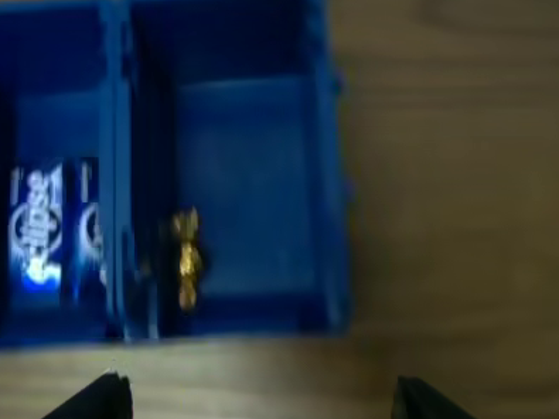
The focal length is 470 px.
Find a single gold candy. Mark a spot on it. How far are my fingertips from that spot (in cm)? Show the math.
Where the fingertips would meet: pixel (269, 377), depth: about 9.9 cm
Single gold candy: pixel (187, 259), depth: about 26.5 cm
Ahead = object depth - fingertip depth = 26.5 - 9.9 = 16.6 cm
Right of the fingertips: about -4.6 cm
Down from the fingertips: about -1.7 cm
Distance = sqrt(ahead^2 + right^2 + down^2) = sqrt(16.6^2 + (-4.6)^2 + (-1.7)^2) = 17.3 cm
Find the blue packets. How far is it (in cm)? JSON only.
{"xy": [50, 231], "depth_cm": 25.3}
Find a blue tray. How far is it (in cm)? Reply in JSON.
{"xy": [330, 188], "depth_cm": 20.0}
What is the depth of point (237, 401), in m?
0.263
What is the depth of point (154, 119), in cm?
24.6
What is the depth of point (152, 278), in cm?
22.6
